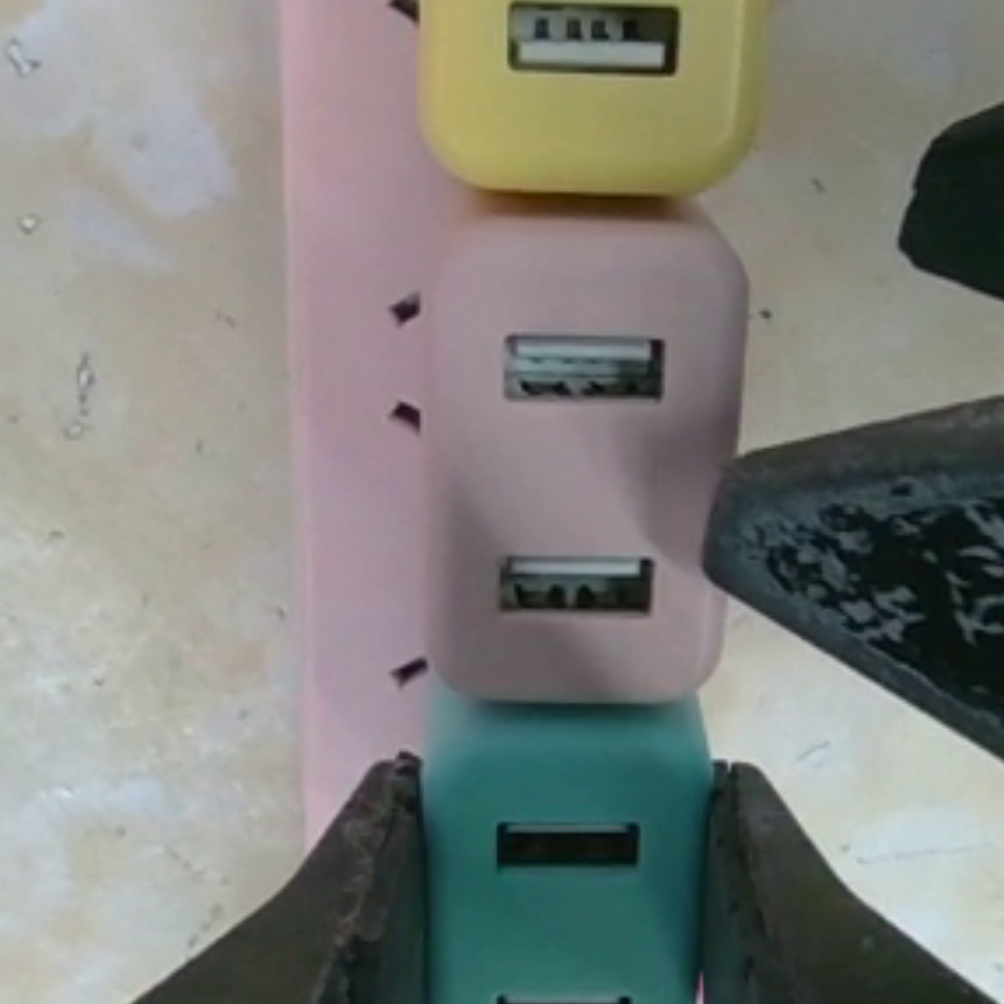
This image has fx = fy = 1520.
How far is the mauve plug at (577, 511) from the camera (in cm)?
12.6
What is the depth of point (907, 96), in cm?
18.2
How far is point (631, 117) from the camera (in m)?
0.112
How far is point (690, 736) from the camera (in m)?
0.132
